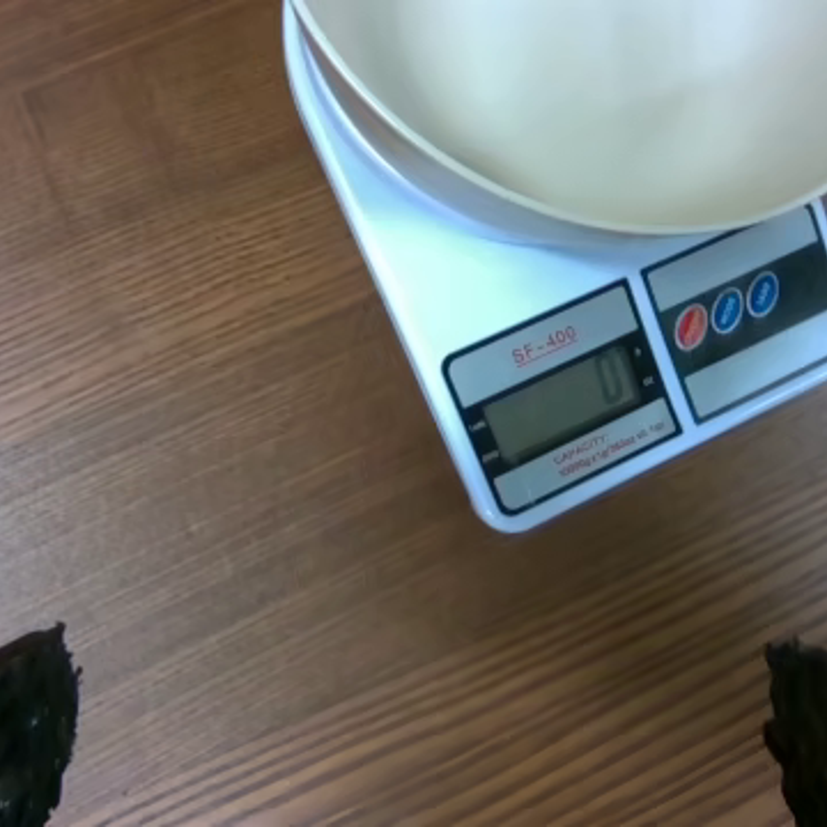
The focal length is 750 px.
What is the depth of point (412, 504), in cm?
25.2
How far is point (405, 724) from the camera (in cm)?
25.0
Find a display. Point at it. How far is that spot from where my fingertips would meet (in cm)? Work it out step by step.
Where the fingertips would meet: pixel (430, 679), depth ≈ 9.5 cm
Display: pixel (577, 398), depth ≈ 24.1 cm
Forward = object depth - fingertip depth = 24.1 - 9.5 = 14.6 cm
Right of the fingertips ≈ 4.6 cm
Down from the fingertips ≈ -3.9 cm
Straight-line distance = sqrt(forward^2 + right^2 + down^2) = sqrt(14.6^2 + 4.6^2 + (-3.9)^2) = 15.8 cm
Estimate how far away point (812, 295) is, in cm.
25.5
